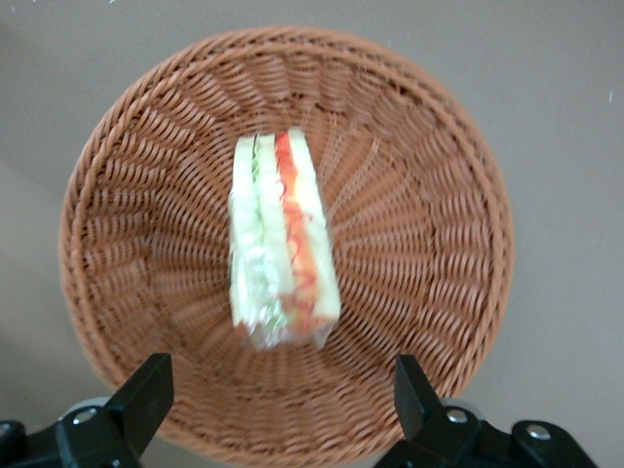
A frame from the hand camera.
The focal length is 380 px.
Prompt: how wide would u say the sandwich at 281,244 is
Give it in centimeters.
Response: 5.3 cm.

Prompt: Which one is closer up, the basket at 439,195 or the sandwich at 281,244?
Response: The sandwich.

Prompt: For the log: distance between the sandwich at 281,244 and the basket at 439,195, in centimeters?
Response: 13.8 cm.

